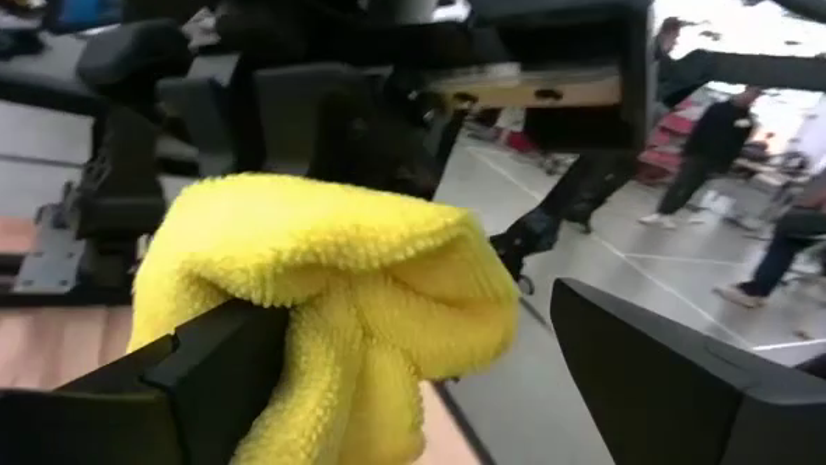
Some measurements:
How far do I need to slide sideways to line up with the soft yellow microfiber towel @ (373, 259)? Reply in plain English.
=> The off-center distance of the soft yellow microfiber towel @ (373, 259) from the gripper centerline is 12 mm to the left.
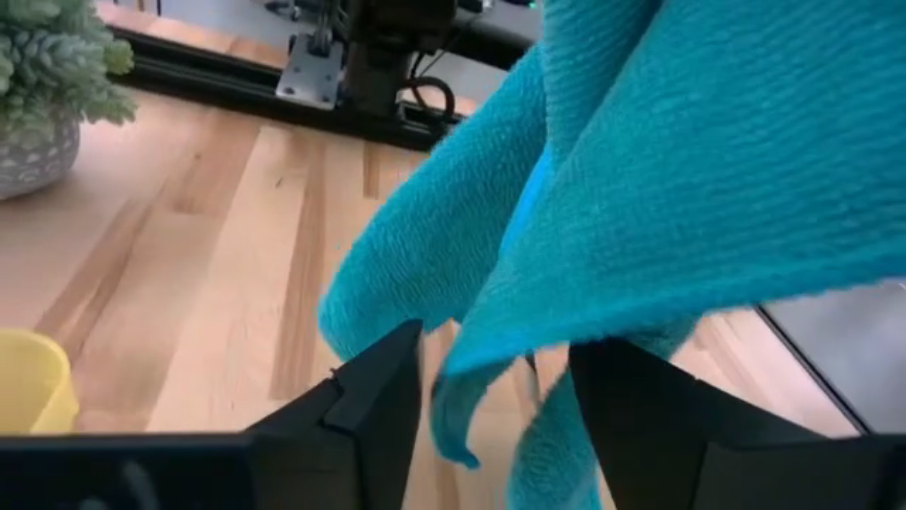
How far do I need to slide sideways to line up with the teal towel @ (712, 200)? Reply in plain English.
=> The off-center distance of the teal towel @ (712, 200) from the gripper centerline is 24 mm to the right.
